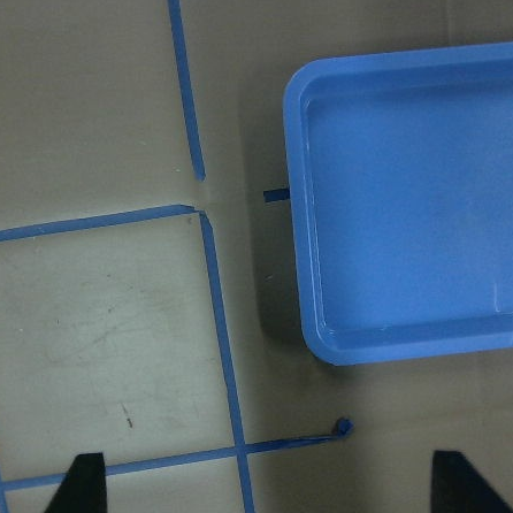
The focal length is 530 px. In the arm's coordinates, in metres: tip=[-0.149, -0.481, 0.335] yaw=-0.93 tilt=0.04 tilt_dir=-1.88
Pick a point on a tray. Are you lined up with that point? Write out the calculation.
Tray: at (442, 163)
Going straight down, the gripper lands at: (235, 278)
Error right in the image: about 0.191 m
Error up in the image: about 0.104 m
Image right, in the arm's axes = (cos(yaw), sin(yaw)) = (cos(-0.93), sin(-0.93)) = (0.598, -0.802)
Image up, in the arm's axes = (-sin(yaw), cos(yaw)) = (0.802, 0.598)
Move = error right * image right + error up * image up = 0.191 * (0.598, -0.802) + 0.104 * (0.802, 0.598) = (0.198, -0.091) m
New position = tip + move = (-0.149, -0.481) + (0.198, -0.091) = (0.049, -0.572) m
Distance to move = sqrt(0.198^2 + (-0.091)^2) = 0.218 m
Lined up (within 0.02 m)? 0.218 >= 0.02, so no
